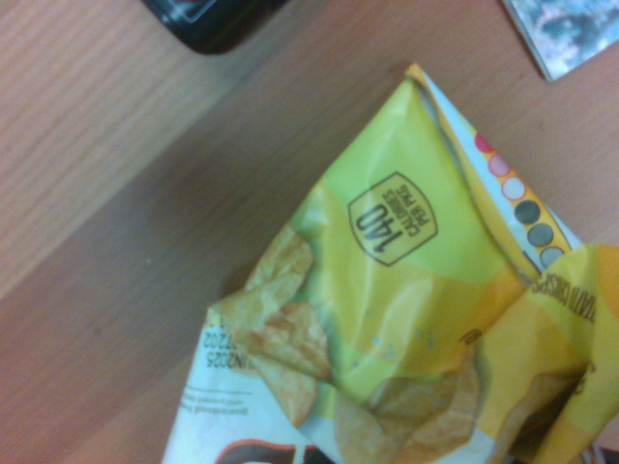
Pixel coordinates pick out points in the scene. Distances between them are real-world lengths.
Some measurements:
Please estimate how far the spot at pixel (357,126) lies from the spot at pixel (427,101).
roughly 2.2 cm
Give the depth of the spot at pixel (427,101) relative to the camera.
15.0 cm, roughly.
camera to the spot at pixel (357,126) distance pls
Estimated at 16.5 cm.
